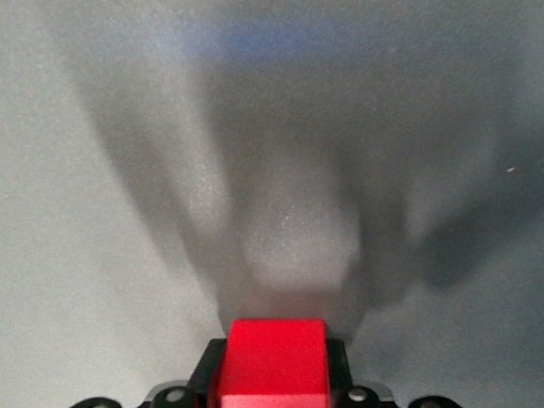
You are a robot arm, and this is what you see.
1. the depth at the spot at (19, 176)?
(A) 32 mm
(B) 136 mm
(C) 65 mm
B
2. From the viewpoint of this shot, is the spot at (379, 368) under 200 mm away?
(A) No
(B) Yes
B
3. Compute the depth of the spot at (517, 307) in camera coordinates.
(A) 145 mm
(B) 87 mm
A
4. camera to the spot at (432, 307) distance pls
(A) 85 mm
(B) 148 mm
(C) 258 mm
B
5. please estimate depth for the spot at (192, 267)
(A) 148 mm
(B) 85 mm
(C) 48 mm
A
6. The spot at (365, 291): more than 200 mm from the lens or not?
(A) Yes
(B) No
B
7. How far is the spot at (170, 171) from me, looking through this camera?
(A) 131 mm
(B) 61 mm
A
